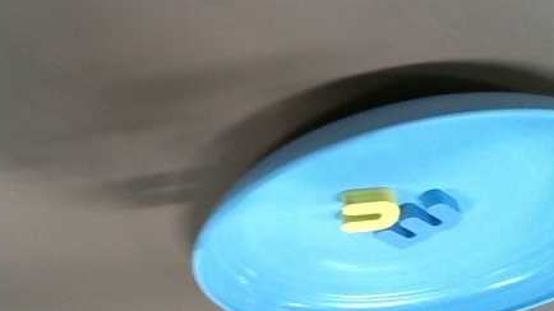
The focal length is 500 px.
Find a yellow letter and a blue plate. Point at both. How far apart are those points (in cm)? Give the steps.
Yellow letter: at (369, 209), depth ≈ 21.2 cm
Blue plate: at (527, 167), depth ≈ 20.0 cm
Offset across the image ≈ 6.4 cm
Depth offset = 21.2 - 20.0 = 1.2 cm
Straight-line distance = √(offset across the image² + depth offset²) = √(6.4² + 1.2²) = 6.5 cm
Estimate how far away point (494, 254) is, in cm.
25.4
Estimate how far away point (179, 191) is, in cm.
21.9
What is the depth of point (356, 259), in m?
0.262
